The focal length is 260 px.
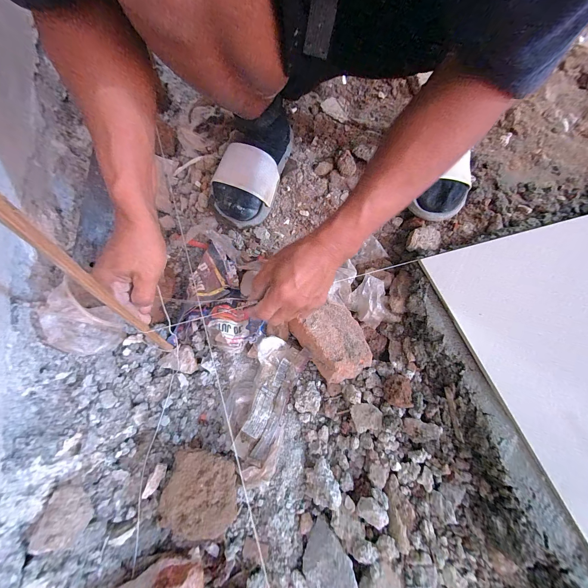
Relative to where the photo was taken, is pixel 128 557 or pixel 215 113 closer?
pixel 128 557

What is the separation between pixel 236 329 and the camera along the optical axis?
362 millimetres

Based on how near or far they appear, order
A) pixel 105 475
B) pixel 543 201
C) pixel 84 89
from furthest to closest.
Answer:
pixel 543 201, pixel 105 475, pixel 84 89

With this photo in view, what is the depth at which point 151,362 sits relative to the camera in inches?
15.28

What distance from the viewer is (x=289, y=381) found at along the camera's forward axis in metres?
0.35

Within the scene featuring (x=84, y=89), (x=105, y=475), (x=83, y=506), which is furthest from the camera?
(x=105, y=475)

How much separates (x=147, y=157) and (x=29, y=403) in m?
0.31

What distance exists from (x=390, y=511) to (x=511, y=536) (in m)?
0.11

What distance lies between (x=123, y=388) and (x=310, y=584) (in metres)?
0.32

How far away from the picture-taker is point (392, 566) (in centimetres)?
27.0

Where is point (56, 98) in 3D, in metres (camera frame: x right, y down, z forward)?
(-0.489, -0.402, 0.525)

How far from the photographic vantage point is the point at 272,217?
46.1 centimetres

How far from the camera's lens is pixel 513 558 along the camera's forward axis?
24.8 centimetres

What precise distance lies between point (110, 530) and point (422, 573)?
0.34m

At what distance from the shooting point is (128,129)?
0.868ft

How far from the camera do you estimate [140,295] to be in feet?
0.99

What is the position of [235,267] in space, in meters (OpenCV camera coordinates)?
(-0.092, -0.042, 0.403)

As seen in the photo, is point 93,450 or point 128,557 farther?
point 93,450

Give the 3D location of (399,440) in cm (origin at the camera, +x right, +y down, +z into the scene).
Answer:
(13.3, 18.5, 32.1)

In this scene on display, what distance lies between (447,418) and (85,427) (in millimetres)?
448

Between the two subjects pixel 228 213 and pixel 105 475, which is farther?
pixel 228 213

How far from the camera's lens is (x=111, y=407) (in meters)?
0.34

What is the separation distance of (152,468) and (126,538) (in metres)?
0.06
